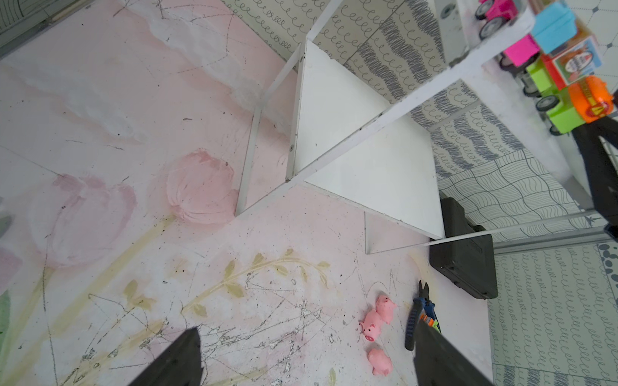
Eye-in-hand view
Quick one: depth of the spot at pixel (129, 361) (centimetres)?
26.7 centimetres.
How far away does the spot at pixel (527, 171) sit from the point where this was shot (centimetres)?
63.2 centimetres.
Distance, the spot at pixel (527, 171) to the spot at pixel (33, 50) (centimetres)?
93.3 centimetres.
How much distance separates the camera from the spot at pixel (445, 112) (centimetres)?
57.1 centimetres.
